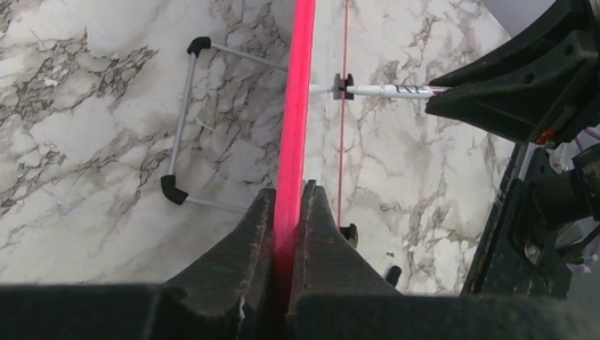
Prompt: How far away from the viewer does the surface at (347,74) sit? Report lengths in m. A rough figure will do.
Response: 0.53

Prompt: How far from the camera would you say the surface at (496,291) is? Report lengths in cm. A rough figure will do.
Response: 54

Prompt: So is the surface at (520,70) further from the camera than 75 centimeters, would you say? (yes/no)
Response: No

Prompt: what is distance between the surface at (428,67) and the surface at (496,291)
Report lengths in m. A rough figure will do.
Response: 0.28

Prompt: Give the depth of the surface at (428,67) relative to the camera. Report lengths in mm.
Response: 633

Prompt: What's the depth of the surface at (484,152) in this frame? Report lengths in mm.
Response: 635

